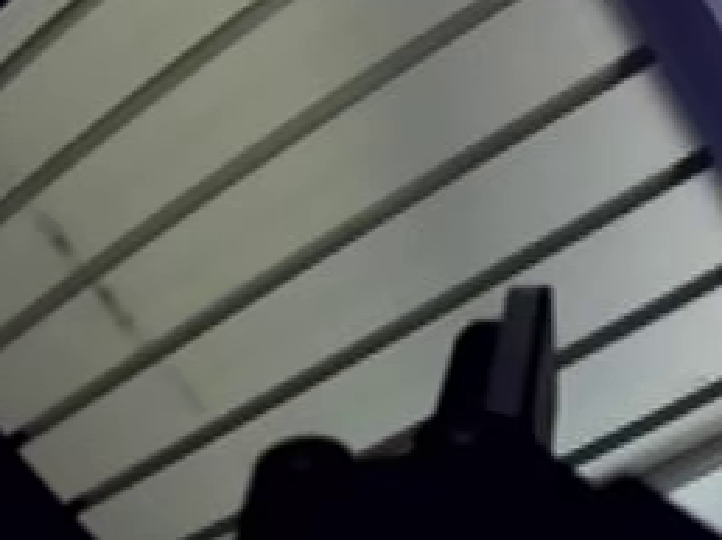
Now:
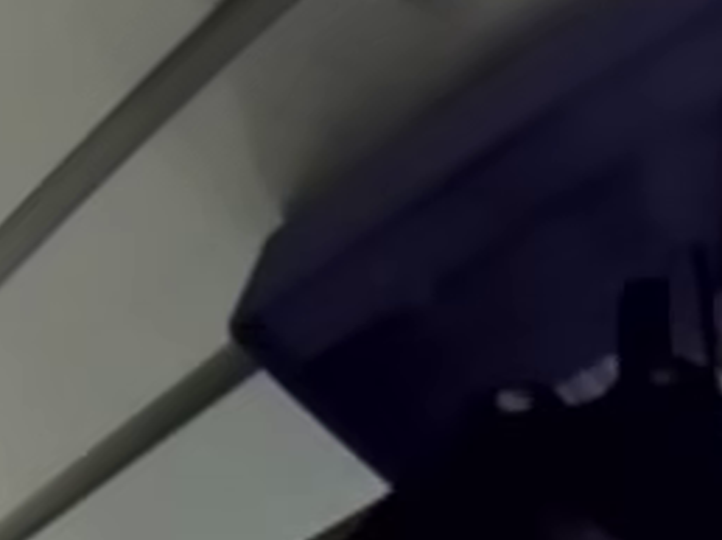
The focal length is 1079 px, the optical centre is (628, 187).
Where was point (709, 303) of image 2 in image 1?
out of view
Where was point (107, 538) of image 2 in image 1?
[410, 101]
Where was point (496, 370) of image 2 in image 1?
out of view
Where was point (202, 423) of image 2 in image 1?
[505, 14]
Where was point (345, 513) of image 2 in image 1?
[570, 83]
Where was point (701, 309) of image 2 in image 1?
out of view
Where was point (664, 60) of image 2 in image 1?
out of view
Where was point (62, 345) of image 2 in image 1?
out of view
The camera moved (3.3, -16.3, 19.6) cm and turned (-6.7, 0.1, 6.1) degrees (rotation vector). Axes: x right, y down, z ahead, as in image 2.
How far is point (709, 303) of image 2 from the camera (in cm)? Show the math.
Same point in image 1: out of view, so can't triangulate
Depth: about 19.2 cm
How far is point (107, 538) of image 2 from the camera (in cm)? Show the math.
Same point in image 1: (410, 101)
Lens distortion: too large to triangulate
Depth: about 23.3 cm
